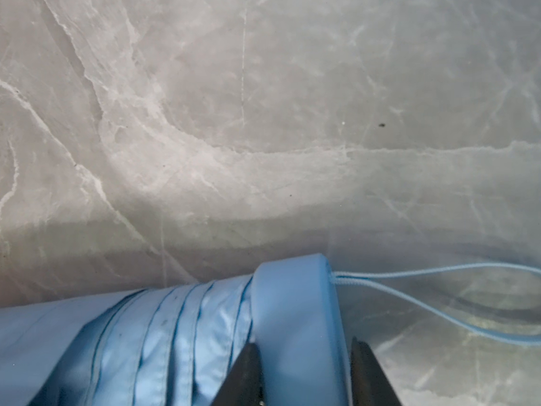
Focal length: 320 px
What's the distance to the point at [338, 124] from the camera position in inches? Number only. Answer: 4.5
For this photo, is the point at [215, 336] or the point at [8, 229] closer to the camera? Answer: point at [215, 336]
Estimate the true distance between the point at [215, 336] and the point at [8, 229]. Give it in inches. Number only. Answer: 5.2
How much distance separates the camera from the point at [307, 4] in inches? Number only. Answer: 4.5
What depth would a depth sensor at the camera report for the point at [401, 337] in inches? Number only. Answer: 4.4
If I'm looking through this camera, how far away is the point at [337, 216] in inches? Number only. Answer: 4.6
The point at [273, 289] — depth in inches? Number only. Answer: 3.8
